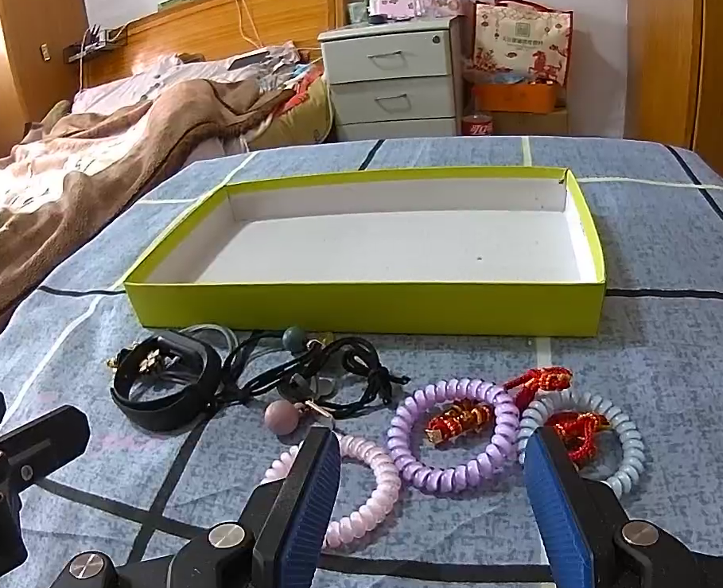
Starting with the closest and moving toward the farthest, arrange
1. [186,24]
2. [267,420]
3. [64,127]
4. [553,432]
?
[553,432] < [267,420] < [64,127] < [186,24]

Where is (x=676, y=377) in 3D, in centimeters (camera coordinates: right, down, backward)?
(14.3, 3.8, -18.8)

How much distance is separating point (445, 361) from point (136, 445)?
6.25 inches

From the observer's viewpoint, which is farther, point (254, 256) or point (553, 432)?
point (254, 256)

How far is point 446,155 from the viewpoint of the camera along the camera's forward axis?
45.4 cm

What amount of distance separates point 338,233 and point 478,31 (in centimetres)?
148.6

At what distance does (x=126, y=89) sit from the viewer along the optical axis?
1773mm

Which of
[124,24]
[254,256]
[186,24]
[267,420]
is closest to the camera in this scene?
[267,420]

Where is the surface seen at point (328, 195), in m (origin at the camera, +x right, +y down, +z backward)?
(-0.027, -0.077, -0.378)

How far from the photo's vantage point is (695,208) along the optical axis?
1.029 ft

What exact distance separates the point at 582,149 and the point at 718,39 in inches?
29.51

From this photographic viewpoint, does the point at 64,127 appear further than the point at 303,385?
Yes

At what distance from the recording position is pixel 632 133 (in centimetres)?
146.3

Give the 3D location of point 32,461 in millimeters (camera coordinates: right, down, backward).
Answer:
(-107, 50, -124)

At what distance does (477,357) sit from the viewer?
0.748 ft

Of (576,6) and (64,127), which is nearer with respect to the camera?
(576,6)

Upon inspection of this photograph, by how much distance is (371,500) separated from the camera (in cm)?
16.7

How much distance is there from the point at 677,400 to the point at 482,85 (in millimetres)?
1577

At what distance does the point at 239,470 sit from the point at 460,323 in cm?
12.6

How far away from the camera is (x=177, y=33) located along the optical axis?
1.849 metres

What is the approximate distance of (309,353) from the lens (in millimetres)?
227

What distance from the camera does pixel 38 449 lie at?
0.128 meters

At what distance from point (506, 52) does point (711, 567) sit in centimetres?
174.3
